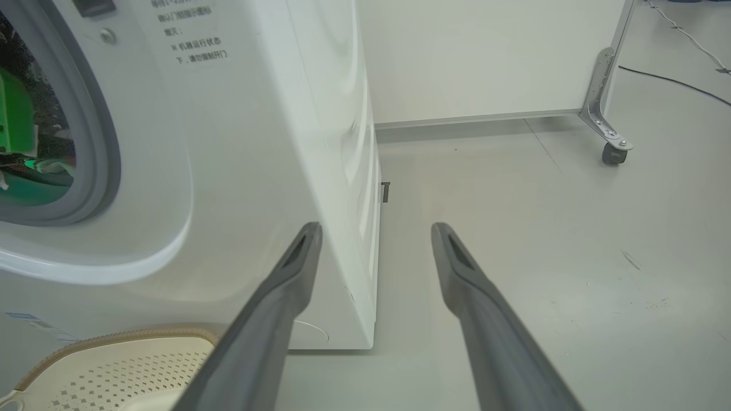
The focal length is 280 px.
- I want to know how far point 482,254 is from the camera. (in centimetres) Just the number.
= 53.8
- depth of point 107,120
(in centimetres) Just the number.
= 19.3
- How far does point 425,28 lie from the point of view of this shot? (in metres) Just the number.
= 0.626
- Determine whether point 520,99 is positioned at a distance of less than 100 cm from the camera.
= Yes
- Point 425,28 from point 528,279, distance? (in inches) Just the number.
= 22.5
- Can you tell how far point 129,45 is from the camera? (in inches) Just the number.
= 6.2
